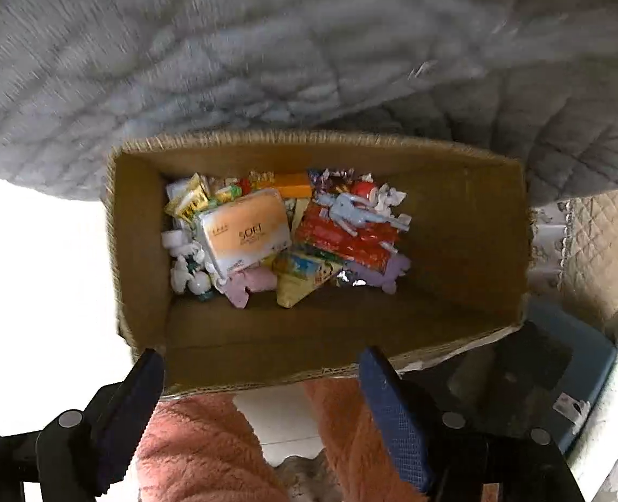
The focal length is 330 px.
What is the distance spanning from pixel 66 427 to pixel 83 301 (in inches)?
24.36

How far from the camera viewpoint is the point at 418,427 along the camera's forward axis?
0.07m

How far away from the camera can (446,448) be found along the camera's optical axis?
0.07 meters

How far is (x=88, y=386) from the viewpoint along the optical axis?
0.55 m

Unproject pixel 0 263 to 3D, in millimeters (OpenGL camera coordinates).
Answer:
(-634, -13, -464)

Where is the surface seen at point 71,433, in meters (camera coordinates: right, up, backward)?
(-0.055, -0.044, -0.055)

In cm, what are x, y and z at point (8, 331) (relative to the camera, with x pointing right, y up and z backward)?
(-64.4, -16.6, -48.0)

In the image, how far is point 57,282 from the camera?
51.6 cm

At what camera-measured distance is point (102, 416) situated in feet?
0.22

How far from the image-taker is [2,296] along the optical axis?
471mm

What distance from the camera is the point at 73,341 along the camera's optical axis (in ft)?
1.76

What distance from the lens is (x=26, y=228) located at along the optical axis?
48.1 centimetres

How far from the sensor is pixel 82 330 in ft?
1.78
